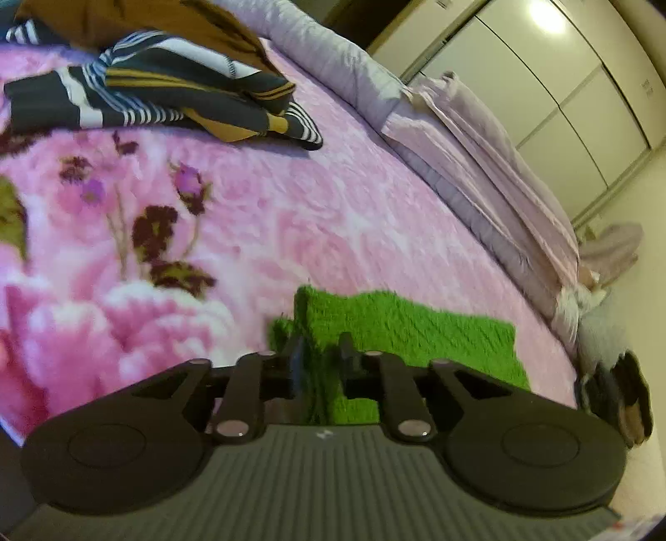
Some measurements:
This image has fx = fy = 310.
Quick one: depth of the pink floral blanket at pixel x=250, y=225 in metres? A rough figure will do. 0.23m
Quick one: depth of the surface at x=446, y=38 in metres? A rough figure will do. 1.59m
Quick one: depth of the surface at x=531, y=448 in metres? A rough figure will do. 0.05m
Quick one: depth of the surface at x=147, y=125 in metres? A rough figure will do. 0.21m
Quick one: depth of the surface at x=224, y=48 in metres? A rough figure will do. 0.29m
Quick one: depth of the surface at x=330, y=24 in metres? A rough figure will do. 2.61m
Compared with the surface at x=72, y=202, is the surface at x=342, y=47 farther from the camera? yes
